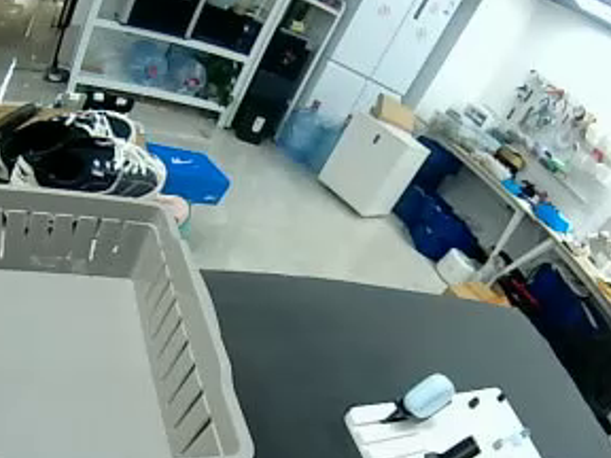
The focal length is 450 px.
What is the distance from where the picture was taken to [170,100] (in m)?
3.277

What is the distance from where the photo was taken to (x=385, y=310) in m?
0.573

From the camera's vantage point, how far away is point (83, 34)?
2509mm

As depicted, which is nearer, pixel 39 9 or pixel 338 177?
pixel 338 177

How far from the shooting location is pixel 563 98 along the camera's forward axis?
10.457 ft

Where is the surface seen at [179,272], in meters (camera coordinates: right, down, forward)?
(-0.092, 0.030, 0.317)

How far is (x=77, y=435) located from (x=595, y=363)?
2.305 meters

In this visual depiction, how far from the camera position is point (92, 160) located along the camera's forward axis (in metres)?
0.587

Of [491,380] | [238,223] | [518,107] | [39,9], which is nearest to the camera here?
[491,380]

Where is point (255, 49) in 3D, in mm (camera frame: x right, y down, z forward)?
(-309, -1314, 3054)

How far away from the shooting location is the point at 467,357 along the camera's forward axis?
58.9cm

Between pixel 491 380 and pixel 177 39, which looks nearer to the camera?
pixel 491 380

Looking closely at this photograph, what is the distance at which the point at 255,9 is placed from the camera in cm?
310.9

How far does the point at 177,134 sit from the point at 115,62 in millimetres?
761

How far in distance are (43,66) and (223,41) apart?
138.6cm

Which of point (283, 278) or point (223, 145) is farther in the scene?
point (223, 145)

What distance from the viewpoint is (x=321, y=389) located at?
15.44 inches

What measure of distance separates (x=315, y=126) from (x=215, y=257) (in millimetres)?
1825

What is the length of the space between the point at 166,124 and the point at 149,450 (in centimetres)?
287.5

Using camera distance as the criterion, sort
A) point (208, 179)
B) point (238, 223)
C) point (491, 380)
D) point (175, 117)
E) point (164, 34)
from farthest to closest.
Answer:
point (175, 117) → point (164, 34) → point (238, 223) → point (208, 179) → point (491, 380)

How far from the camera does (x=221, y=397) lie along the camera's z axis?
0.239 meters

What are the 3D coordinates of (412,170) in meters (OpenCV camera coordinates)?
(0.736, -0.423, 3.031)

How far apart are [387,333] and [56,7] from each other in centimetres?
499.9
